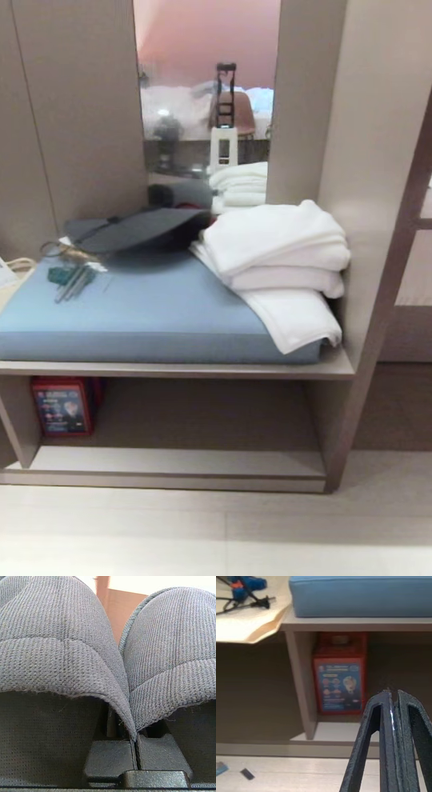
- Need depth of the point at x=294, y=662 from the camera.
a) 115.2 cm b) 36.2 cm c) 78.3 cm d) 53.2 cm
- c) 78.3 cm
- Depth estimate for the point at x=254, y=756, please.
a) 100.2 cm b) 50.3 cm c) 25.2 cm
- a) 100.2 cm
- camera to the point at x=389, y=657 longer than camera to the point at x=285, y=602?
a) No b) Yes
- b) Yes
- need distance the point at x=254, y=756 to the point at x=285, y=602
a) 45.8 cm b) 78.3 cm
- a) 45.8 cm
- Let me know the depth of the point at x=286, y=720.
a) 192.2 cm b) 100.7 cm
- b) 100.7 cm
